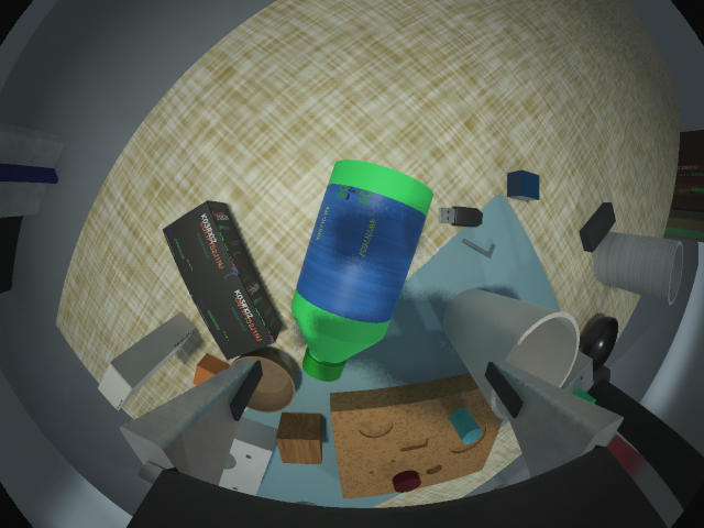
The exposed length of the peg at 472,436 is 32 millimetres.
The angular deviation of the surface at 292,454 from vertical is 90 deg.
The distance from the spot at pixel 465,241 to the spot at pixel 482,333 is 86 millimetres.
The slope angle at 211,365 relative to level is 89 deg.
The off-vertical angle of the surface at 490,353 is 7 deg.
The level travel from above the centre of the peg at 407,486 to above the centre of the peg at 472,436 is 106 millimetres.
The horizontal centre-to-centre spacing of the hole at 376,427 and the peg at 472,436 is 82 millimetres.
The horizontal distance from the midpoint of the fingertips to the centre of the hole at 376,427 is 119 millimetres.
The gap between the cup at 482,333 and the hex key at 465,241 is 29 millimetres.
